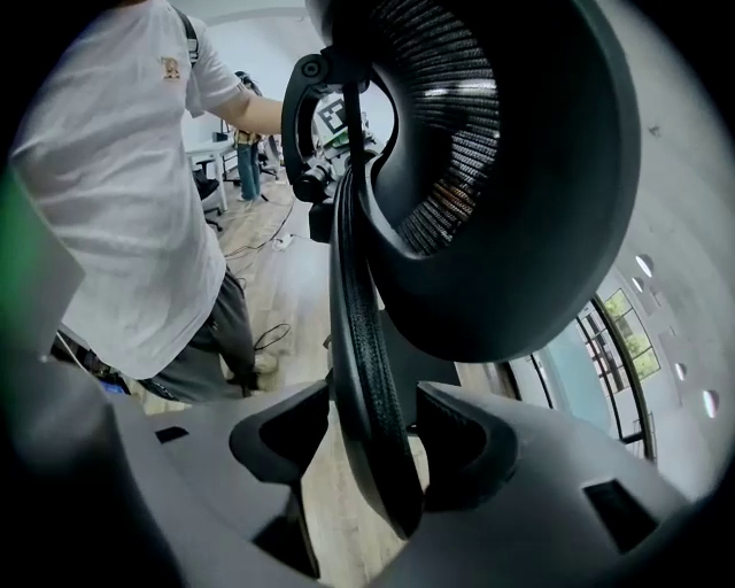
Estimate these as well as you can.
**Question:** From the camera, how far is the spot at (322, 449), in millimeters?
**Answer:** 796 millimeters

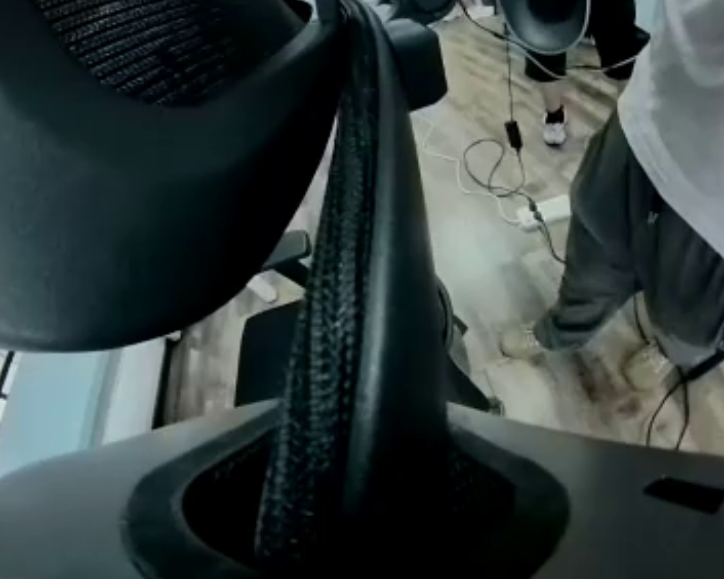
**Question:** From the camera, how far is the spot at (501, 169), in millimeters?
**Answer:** 1508 millimeters

